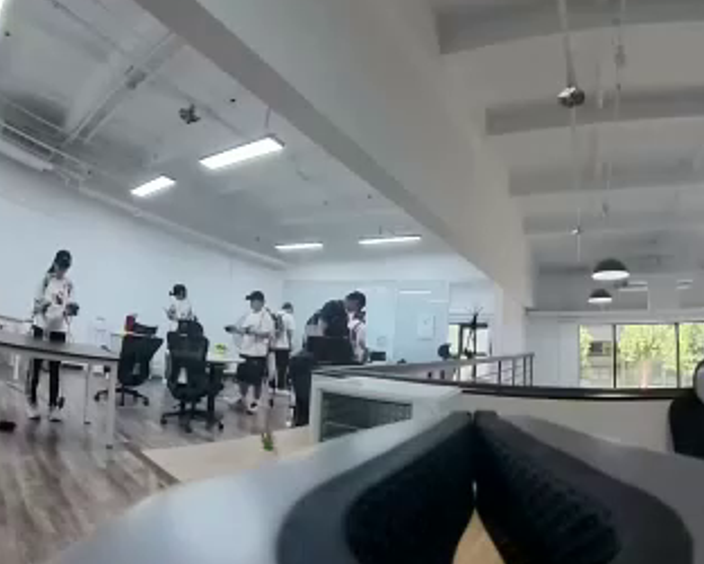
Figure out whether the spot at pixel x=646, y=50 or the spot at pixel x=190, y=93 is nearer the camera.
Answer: spot at pixel x=646, y=50
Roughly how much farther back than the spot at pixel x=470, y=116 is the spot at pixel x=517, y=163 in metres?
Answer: 0.75
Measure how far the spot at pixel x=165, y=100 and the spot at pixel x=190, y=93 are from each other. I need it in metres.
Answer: 0.36
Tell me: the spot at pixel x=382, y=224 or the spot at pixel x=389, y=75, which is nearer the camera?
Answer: spot at pixel x=389, y=75
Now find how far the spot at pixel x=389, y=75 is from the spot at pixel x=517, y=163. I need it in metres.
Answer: 2.76
